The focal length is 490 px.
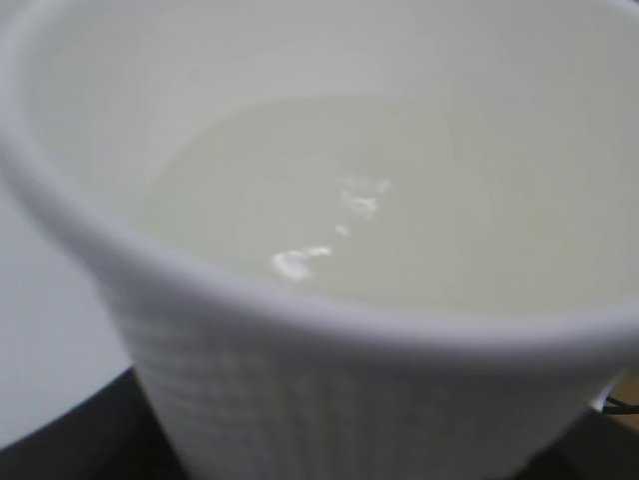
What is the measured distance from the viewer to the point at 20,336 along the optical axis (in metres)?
0.286

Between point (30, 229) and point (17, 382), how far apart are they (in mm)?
136

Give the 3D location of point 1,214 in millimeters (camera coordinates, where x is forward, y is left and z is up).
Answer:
(373, 239, 7)

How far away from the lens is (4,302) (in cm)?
30.5

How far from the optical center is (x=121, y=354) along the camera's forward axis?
0.923 feet

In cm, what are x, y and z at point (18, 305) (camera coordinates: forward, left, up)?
(30.5, 18.5, -5.0)

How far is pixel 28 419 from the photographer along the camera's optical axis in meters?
0.247

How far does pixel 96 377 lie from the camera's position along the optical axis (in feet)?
0.877

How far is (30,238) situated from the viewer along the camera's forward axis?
0.354 m

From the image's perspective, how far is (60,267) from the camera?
332mm

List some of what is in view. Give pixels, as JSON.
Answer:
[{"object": "cup", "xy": [328, 380]}]

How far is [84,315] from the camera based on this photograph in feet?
0.987
